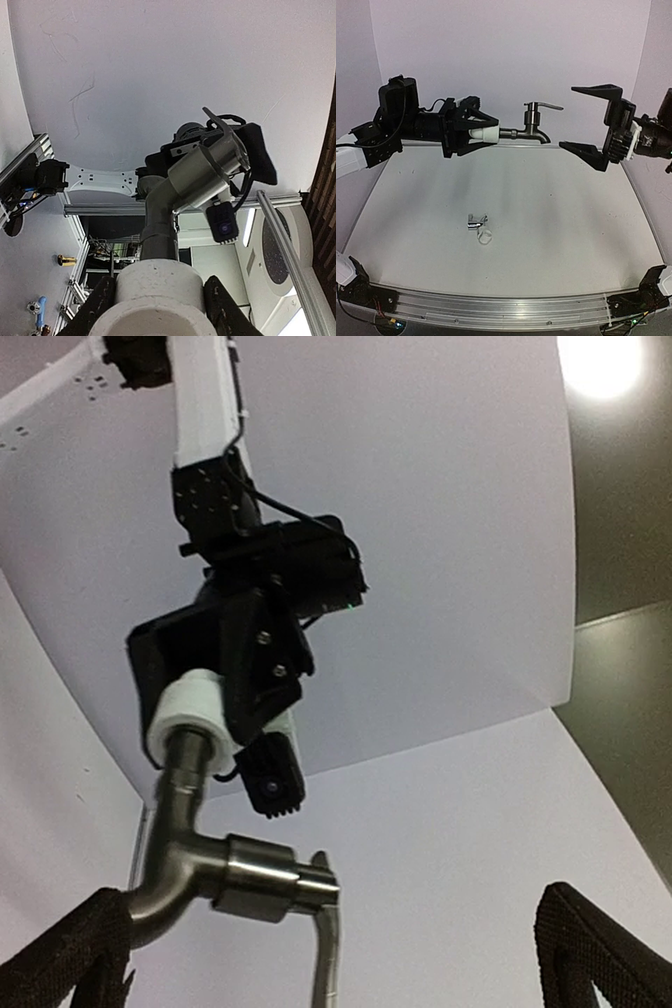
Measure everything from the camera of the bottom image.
How far is the faucet located at (234,875) from the end effector fingertips? 0.063m.
